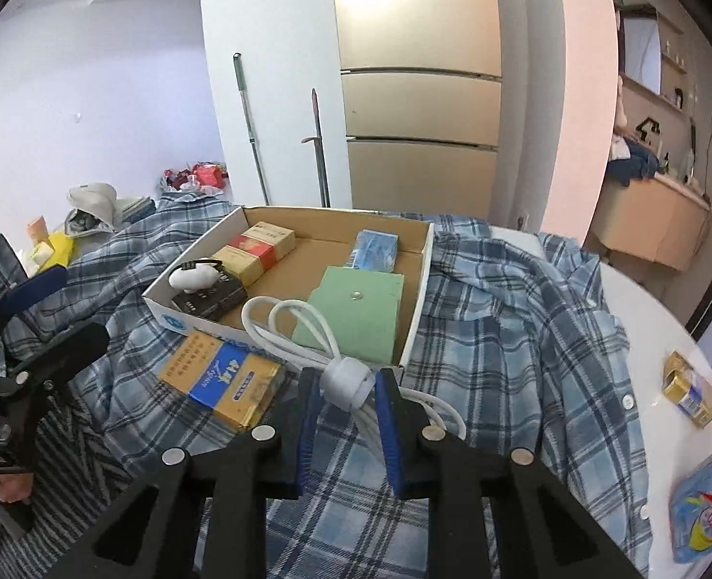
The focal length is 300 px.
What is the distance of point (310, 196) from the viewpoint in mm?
1691

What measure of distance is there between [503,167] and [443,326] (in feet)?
4.72

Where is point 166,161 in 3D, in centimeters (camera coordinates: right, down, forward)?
(-193.2, -134.6, 241.1)

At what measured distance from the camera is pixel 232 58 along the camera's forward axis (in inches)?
46.40

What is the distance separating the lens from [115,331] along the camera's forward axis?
0.23 metres

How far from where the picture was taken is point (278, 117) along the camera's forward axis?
139.9 centimetres

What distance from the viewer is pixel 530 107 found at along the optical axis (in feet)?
3.32

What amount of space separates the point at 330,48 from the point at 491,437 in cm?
159.9

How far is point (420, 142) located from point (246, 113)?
109.6 centimetres

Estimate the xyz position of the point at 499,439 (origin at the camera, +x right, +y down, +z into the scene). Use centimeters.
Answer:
(9.7, 9.9, 16.4)

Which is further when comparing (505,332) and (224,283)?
(224,283)

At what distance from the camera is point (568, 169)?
0.84 m

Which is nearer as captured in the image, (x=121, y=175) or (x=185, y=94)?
(x=121, y=175)

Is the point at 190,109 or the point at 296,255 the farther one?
the point at 190,109

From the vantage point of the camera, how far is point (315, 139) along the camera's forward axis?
1129mm

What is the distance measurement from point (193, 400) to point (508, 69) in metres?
1.62

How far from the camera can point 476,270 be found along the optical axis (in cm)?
29.0

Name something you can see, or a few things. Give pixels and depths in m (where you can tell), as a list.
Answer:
- small gold packet (688,388)
- cardboard box (411,315)
- white soft toy (194,276): 0.232 m
- blue packet (375,250): 0.290 m
- coiled white cable (295,325)
- blue snack bag (700,515)
